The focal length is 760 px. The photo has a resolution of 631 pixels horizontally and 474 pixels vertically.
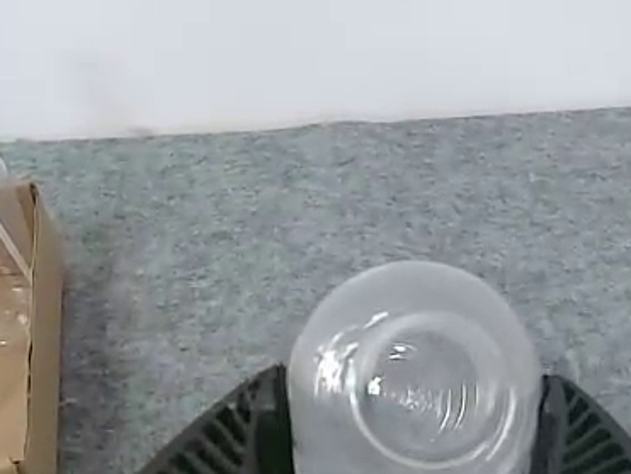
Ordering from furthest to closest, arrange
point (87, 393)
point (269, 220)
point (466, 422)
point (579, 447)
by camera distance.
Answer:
point (269, 220) → point (87, 393) → point (466, 422) → point (579, 447)

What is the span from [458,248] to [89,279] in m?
0.187

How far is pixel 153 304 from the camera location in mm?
385

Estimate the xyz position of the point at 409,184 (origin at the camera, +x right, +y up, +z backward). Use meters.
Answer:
(0.054, 0.031, -0.445)

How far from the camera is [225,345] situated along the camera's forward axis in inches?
14.29

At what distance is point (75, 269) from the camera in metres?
0.406

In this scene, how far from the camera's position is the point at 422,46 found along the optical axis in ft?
1.532

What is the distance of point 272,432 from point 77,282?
0.984ft

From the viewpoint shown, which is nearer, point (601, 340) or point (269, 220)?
point (601, 340)

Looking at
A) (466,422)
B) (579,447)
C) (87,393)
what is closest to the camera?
(579,447)

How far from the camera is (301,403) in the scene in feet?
0.430

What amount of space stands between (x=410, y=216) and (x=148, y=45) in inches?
7.11

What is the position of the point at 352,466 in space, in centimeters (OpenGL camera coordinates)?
(0.6, -3.8, -12.9)

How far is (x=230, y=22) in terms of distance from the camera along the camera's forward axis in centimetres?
45.2

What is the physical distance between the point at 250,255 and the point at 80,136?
0.155m

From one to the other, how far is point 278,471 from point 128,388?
24.0 cm

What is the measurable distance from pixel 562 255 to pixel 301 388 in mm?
296

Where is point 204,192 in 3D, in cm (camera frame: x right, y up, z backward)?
(-6.2, 2.5, -44.6)

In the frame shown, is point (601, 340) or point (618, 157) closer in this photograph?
point (601, 340)

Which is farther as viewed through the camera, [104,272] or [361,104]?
[361,104]

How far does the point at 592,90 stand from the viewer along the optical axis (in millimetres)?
493

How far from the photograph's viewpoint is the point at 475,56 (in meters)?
0.473

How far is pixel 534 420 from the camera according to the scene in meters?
0.125
